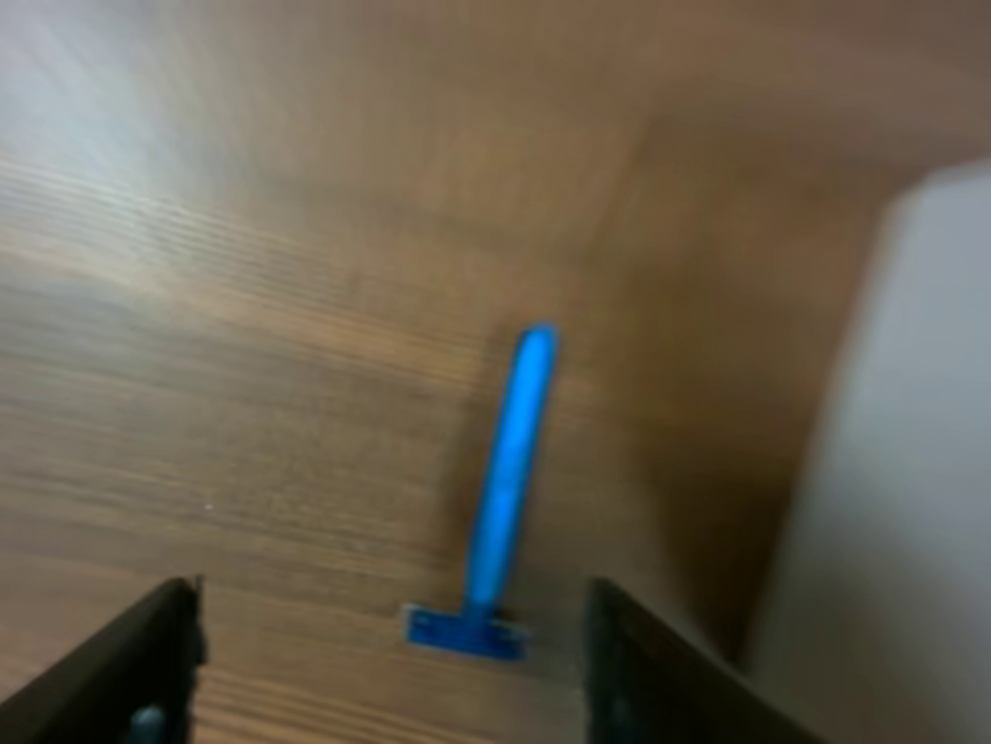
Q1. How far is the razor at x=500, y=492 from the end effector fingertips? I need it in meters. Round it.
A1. 0.14 m.

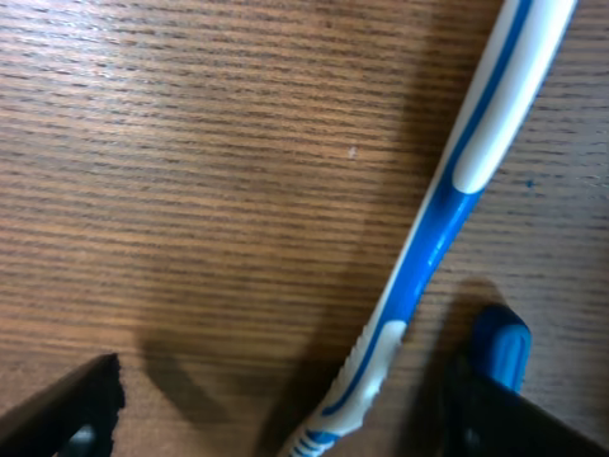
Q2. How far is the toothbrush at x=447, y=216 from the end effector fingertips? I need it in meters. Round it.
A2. 0.05 m.

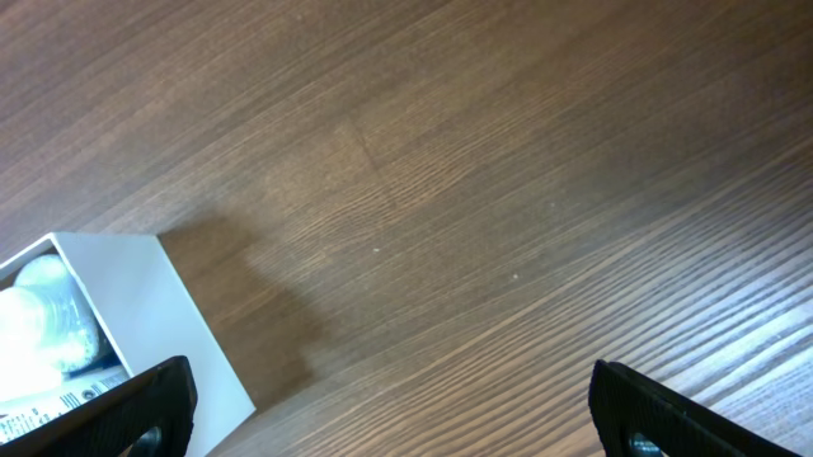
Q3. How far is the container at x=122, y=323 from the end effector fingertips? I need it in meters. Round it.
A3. 0.28 m.

